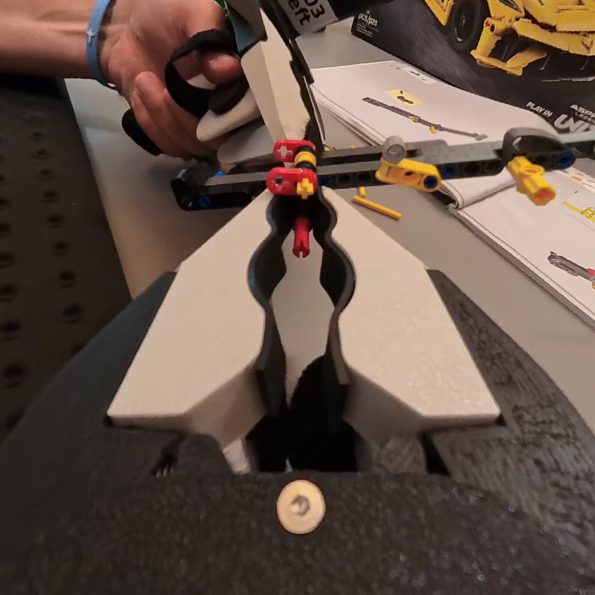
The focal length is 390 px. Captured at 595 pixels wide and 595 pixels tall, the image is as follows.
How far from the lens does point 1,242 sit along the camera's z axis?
198 millimetres

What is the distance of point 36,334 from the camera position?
175mm

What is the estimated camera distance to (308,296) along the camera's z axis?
238mm

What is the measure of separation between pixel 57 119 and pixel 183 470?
297 mm

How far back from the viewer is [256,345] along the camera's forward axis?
0.079 metres

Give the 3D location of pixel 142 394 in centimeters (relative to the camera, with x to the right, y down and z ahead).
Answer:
(-2.7, 1.6, 7.2)

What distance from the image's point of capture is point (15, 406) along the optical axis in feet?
0.520

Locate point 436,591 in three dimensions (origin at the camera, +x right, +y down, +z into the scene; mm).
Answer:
(15, 31, 48)

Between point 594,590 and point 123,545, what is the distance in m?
0.053

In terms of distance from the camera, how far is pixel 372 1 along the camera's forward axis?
0.219m

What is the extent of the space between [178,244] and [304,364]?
4.28 inches

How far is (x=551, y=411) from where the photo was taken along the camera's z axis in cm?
6.7

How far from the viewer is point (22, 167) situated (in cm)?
23.0

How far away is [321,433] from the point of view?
193 mm

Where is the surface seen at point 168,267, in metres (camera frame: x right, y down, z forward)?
(-0.076, -0.020, 0.232)
